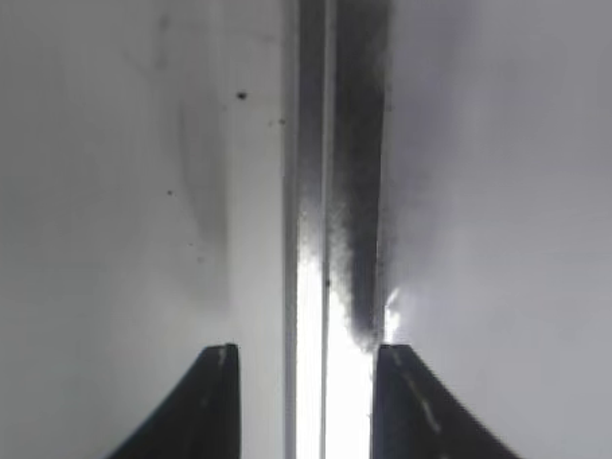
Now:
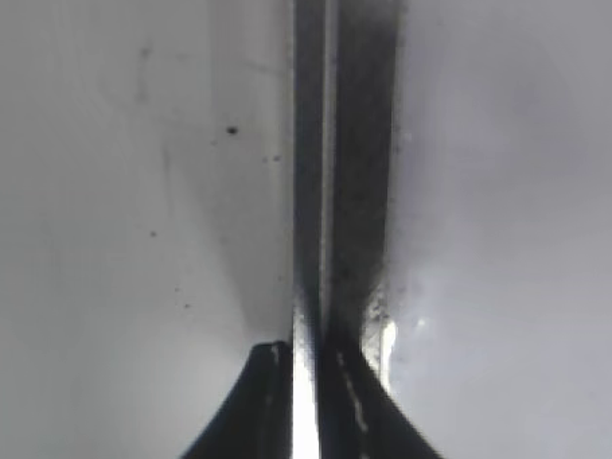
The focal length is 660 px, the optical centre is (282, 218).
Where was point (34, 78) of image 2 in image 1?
[67, 50]
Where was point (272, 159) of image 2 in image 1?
[277, 122]
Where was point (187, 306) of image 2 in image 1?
[200, 260]
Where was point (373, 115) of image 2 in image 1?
[367, 84]
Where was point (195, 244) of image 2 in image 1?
[208, 202]
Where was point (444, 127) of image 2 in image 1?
[430, 96]
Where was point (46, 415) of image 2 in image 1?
[69, 363]
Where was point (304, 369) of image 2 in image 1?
[305, 318]
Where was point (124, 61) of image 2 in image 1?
[147, 35]
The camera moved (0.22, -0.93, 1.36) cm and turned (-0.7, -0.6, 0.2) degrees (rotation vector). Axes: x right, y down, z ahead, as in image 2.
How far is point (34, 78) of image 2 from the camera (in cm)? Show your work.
Match in image 1: (67, 50)
Lens distortion: small
With the camera's turn undone = (67, 50) rotated by (0.7, 0.6, -0.2) degrees = (73, 43)
Disparity in x = 73 - 34 = 39 px
Pixels from centre = 73 - 282 = -209 px
Depth = (focal length * move right - pixels from centre * move ahead) / disparity = (660 * 0.22 - (-209) * 1.36) / 39 = (145.2 - (-284.24)) / 39 = 429.44 / 39 = 11.0 cm
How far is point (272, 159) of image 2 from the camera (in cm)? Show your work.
Match in image 1: (277, 122)
Lens distortion: small
With the camera's turn undone = (277, 122) rotated by (0.7, 0.6, -0.2) degrees = (284, 114)
Disparity in y = 114 - 159 = -45 px
Pixels from centre = 114 - 218 = -104 px
Depth = (focal length * move down - pixels from centre * move ahead) / disparity = (660 * (-0.93) - (-104) * 1.36) / (-45) = (-613.8 - (-141.44)) / (-45) = -472.36 / (-45) = 10.5 cm
